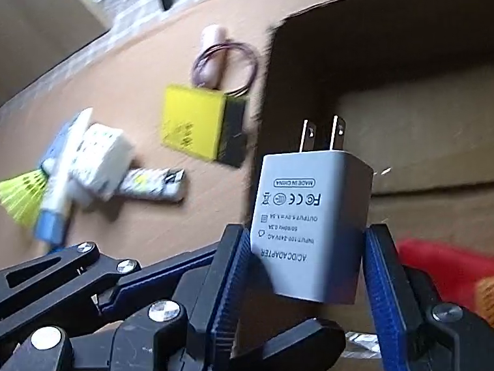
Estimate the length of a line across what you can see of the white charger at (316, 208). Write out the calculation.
True span: about 3.7 cm
Edge pixels: (255, 197), (367, 217)
Span in the image = sqrt((367 - 255)^2 + (217 - 197)^2) = 114 px
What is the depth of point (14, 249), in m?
0.386
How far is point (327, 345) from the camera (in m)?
0.096
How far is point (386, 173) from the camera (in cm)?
21.7
